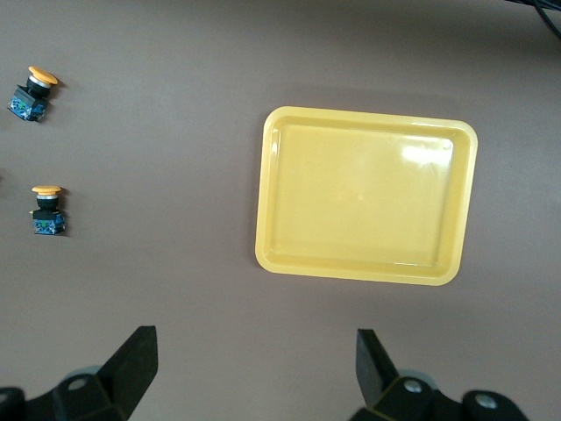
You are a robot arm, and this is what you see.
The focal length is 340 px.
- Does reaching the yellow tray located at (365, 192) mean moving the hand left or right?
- Right.
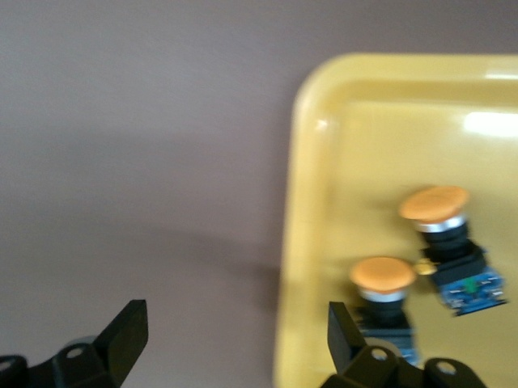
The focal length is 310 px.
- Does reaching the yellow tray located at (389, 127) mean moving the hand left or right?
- Right.
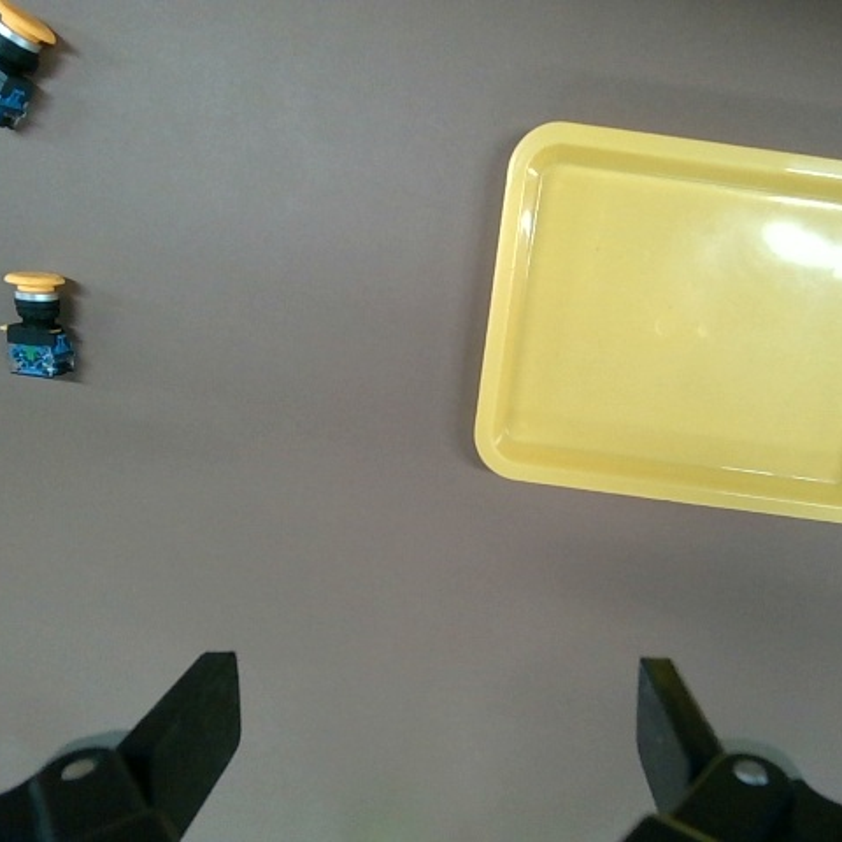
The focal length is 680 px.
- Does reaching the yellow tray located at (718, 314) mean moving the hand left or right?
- Right.
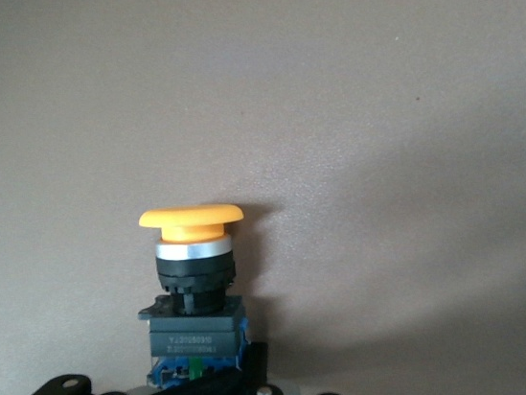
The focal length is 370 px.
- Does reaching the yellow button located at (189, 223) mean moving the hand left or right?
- Left.
